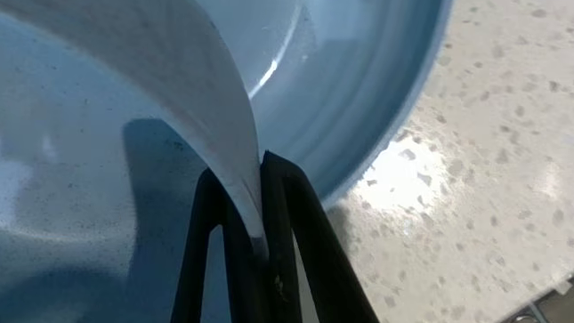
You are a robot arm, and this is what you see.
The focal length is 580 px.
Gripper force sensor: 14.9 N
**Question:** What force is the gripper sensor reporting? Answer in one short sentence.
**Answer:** The gripper force sensor reads 14.9 N.

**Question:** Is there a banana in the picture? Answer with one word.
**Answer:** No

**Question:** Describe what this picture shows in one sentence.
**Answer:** A black gripper is closed around the thin edge of a pale, curved piece of dishware, with a round blue dish and a speckled light countertop in view.

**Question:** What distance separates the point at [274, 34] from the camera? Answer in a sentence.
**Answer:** It's about 207 mm away.

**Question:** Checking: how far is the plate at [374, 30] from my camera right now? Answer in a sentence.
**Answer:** It's 198 mm away.

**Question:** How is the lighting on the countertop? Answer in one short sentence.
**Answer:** A bright light reflects off the countertop, leaving a glaring spot.

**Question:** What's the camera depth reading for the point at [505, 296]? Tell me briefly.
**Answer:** 207 mm.

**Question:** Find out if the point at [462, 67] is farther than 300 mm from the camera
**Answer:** nope

